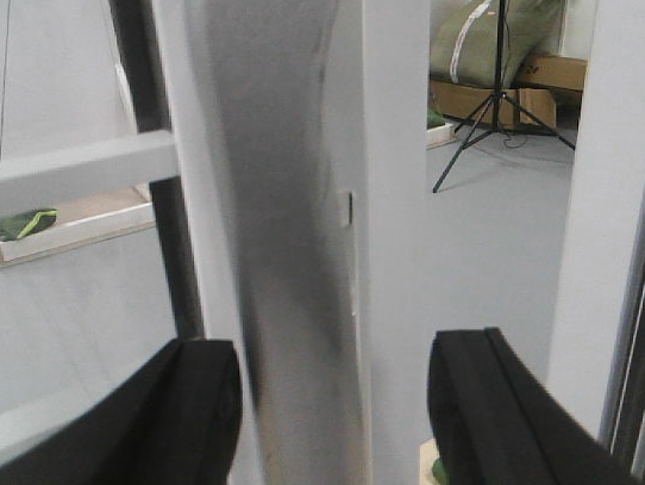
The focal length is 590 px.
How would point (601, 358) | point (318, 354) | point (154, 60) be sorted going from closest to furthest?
point (318, 354)
point (154, 60)
point (601, 358)

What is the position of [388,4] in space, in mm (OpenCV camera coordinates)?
(24, -86, 210)

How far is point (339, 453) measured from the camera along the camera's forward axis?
175 mm

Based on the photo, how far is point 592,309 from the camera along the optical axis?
0.38m

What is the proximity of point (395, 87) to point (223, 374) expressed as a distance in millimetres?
155

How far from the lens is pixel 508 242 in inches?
83.09

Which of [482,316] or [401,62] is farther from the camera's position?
[482,316]

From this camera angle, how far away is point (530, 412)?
0.285 feet

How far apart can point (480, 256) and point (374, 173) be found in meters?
1.88

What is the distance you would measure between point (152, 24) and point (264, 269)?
0.477ft

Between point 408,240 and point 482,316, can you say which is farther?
point 482,316

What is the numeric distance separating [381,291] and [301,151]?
15.8cm

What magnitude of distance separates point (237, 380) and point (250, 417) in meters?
0.04

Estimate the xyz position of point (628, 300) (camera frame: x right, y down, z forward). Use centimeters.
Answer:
(18.6, 3.5, 35.6)

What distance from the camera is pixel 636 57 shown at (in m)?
0.30

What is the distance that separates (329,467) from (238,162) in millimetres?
102

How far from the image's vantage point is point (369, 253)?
26.6 cm

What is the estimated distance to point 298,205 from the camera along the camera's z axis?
0.13m

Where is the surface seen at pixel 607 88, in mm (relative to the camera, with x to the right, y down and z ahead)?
(158, -85, 321)

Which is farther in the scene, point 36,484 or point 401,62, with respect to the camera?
point 401,62

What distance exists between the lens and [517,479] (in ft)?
0.24

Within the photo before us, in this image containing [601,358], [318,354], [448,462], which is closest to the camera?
[448,462]

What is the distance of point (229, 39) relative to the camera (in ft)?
0.37
